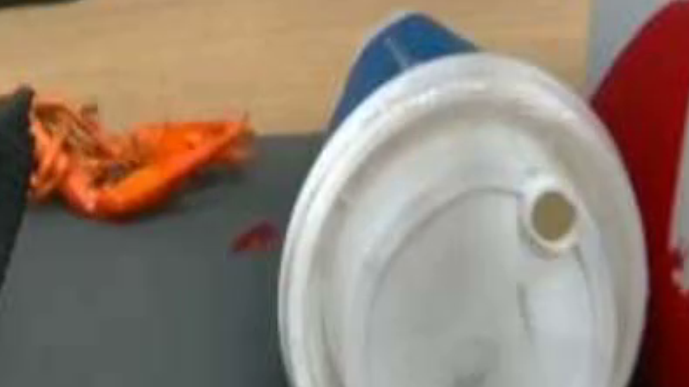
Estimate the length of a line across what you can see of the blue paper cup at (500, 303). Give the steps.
True size ≈ 8.9 cm
Opposite edges: (292, 215), (636, 361)
Size in the image = sqrt((636 - 292)^2 + (361 - 215)^2) = 374 px
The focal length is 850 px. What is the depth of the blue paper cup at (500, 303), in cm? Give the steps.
Distance from the camera = focal length * true size / size in the image = 850 * 8.9 / 374 = 20.2 cm
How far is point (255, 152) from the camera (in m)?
0.37
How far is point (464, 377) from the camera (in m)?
0.21
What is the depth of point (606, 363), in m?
0.21
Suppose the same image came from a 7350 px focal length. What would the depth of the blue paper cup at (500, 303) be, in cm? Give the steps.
Distance from the camera = focal length * true size / size in the image = 7350 * 8.9 / 374 = 174.9 cm
